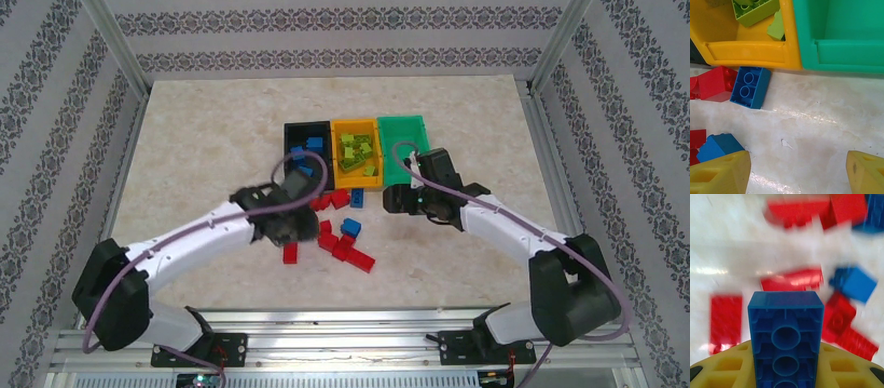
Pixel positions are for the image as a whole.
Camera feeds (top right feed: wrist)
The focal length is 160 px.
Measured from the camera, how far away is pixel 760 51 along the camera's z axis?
15.8cm

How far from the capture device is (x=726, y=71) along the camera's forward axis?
0.190 m

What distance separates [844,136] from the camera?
0.156 meters

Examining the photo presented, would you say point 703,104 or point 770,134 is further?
point 703,104

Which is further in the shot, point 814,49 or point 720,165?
point 814,49

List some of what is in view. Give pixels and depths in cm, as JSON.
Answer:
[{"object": "green container", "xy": [862, 56], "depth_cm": 12.2}, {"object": "blue lego", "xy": [750, 87], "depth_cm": 18.8}]

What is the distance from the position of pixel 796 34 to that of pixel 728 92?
0.107 metres

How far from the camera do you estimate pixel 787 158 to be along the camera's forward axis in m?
0.177

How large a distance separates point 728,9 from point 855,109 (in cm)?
19.3

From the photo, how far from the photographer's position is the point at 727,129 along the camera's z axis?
0.704 feet

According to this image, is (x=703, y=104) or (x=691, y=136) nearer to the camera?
(x=691, y=136)

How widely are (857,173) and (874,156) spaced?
0.043 ft

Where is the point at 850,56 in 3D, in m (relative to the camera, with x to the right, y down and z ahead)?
(0.052, -0.033, 0.125)

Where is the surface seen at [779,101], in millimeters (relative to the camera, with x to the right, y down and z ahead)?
(-8, 6, 189)

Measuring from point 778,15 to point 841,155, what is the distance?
0.509 ft

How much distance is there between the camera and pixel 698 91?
0.212 meters

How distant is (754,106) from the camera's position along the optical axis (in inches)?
7.19

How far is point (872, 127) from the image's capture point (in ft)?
0.482
